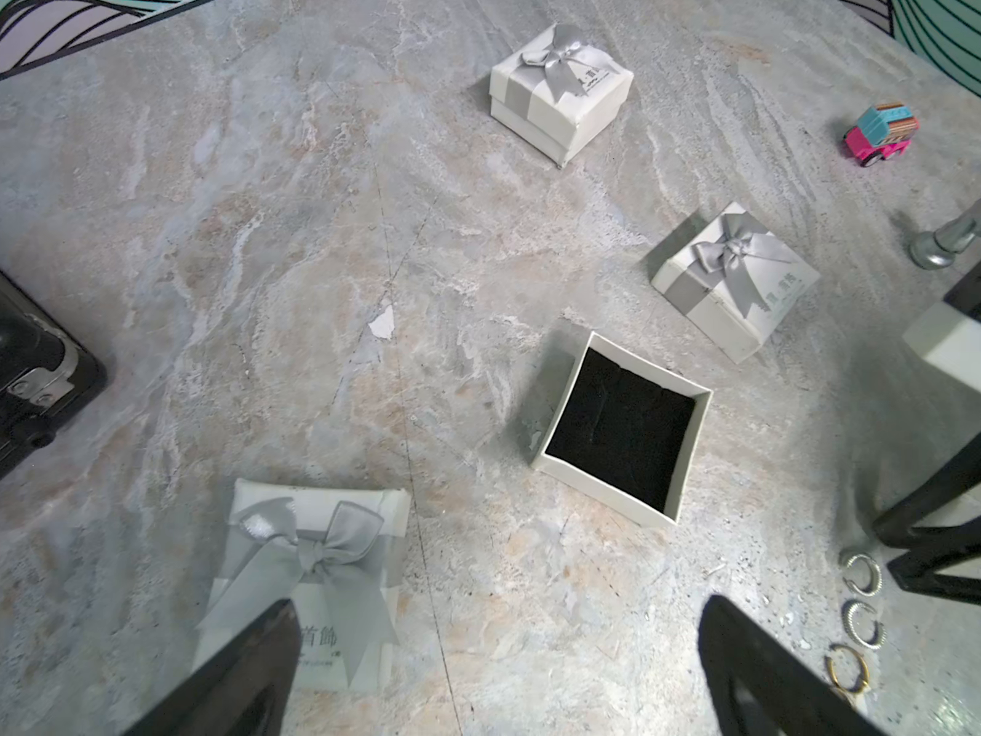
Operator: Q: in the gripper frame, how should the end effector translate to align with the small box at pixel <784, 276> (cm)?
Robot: 18.0 cm right / 2.2 cm up
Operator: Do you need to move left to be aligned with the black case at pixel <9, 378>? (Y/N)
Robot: Y
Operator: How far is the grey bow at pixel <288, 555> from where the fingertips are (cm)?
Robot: 11.5 cm
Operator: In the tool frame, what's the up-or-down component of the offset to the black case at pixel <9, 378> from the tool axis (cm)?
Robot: 0.6 cm up
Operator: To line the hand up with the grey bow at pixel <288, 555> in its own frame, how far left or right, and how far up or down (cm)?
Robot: 8.7 cm left / 5.0 cm down
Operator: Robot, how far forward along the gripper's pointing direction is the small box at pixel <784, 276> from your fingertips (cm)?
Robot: 19.7 cm
